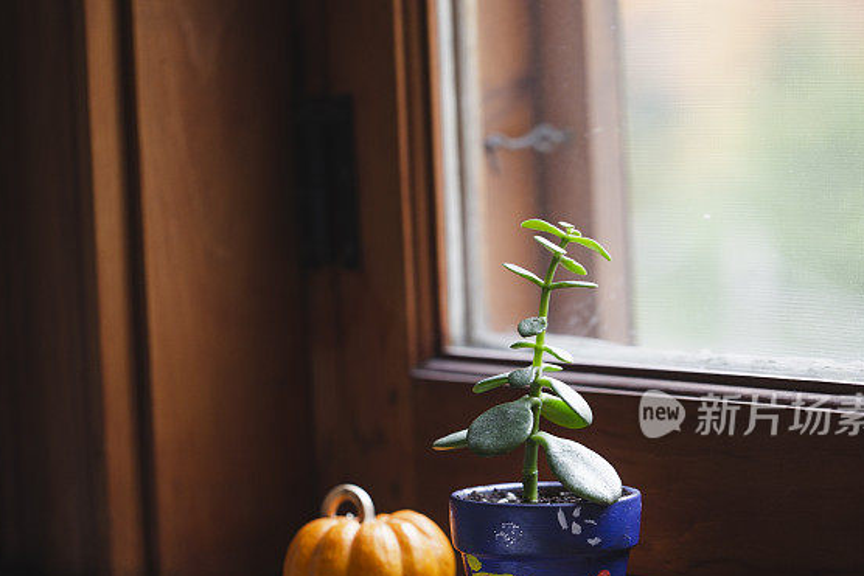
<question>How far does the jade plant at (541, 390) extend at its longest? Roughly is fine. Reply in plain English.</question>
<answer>close to 130 millimetres</answer>
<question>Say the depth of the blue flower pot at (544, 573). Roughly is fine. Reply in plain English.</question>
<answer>The depth is 957 millimetres.</answer>
